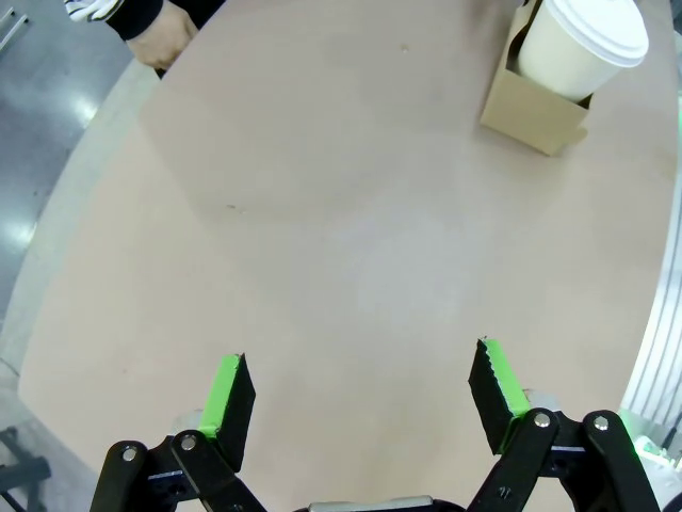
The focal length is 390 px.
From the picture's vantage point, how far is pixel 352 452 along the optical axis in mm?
312

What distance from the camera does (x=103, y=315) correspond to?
35.2cm

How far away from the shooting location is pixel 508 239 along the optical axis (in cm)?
33.4

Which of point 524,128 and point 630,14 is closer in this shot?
point 630,14

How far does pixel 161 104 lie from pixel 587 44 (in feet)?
1.396

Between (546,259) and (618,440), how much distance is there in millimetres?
284

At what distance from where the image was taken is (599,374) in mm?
304

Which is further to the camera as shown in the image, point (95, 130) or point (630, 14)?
point (95, 130)

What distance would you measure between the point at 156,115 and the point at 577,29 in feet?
1.378

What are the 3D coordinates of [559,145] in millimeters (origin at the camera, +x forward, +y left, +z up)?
(320, -211, 112)

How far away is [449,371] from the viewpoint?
31.8 cm

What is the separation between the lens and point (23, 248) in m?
1.405

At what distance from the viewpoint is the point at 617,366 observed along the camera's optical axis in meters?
0.303

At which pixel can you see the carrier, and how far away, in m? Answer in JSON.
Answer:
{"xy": [531, 106], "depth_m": 0.291}

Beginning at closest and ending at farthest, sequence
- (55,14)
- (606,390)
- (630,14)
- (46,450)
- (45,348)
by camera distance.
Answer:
1. (630,14)
2. (606,390)
3. (45,348)
4. (46,450)
5. (55,14)

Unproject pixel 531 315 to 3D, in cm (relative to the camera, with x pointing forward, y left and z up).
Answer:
(32.0, -17.3, -4.9)

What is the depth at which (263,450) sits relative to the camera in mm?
317

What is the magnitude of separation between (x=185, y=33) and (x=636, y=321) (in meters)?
0.615
